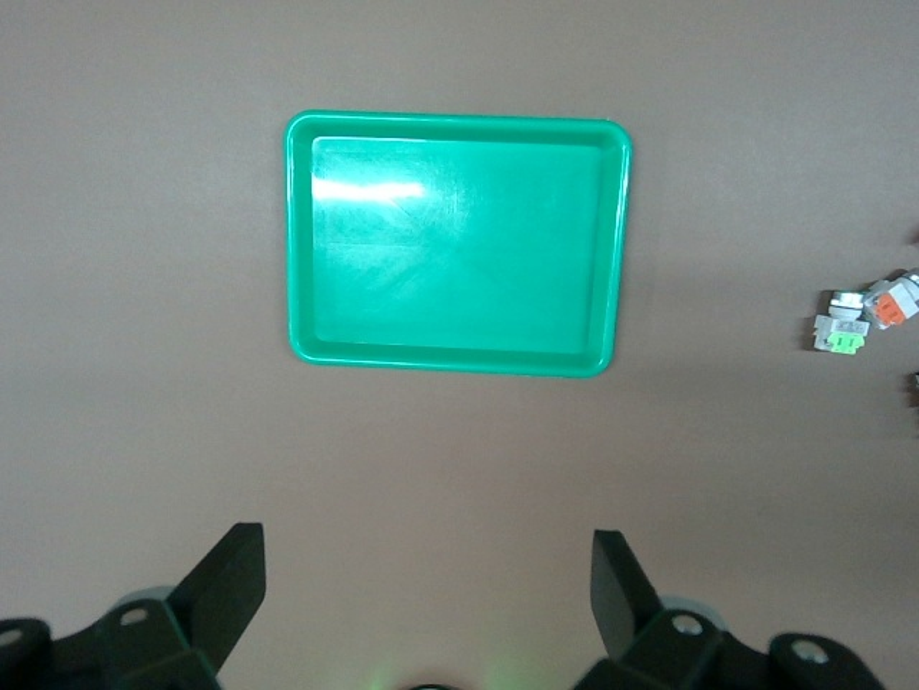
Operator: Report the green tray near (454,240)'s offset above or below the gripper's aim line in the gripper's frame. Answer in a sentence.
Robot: It's 0.140 metres up in the gripper's frame.
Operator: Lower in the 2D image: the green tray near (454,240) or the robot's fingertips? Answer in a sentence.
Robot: The robot's fingertips are lower in the 2D image.
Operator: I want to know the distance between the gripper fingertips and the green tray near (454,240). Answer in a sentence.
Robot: The green tray near (454,240) is 0.450 metres away.
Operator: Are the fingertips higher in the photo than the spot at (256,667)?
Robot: Yes.
